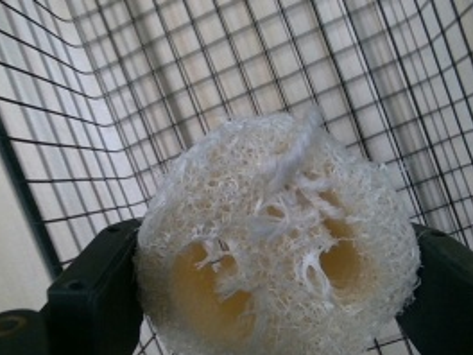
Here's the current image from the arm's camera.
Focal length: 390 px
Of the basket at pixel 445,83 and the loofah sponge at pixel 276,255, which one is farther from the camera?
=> The basket is the farther one.
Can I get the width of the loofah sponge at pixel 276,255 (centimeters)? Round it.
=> Somewhere near 5 cm.
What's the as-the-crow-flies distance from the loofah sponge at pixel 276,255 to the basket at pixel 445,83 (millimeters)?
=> Best guess: 138 mm.
